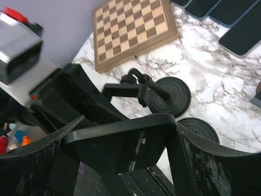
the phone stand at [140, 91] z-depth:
219 mm
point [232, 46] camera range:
359 mm
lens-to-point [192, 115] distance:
375 mm
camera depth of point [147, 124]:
92 mm
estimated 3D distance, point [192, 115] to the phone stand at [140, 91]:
210 mm
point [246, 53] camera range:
343 mm
